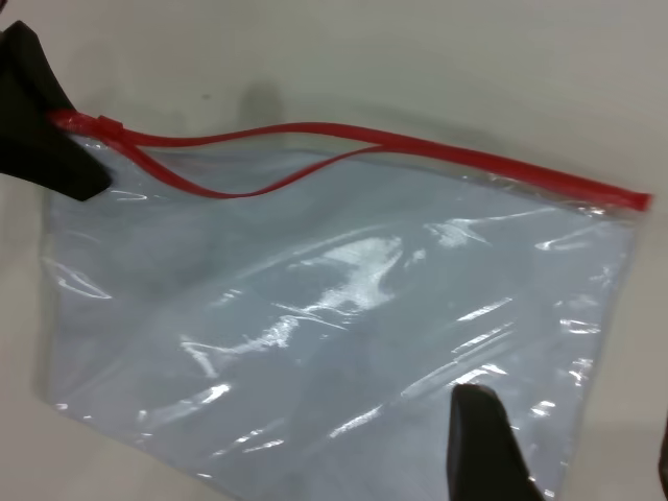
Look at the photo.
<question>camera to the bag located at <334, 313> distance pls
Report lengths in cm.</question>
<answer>About 37.4 cm.</answer>
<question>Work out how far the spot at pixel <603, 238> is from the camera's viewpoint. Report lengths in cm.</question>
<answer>About 34.4 cm.</answer>
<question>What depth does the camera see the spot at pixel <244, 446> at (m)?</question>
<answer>About 0.371 m.</answer>
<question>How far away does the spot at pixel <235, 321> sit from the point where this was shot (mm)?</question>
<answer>About 391 mm.</answer>
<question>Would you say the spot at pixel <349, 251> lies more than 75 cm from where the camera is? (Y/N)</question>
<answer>N.</answer>
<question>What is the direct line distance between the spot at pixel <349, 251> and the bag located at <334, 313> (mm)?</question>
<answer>About 39 mm.</answer>
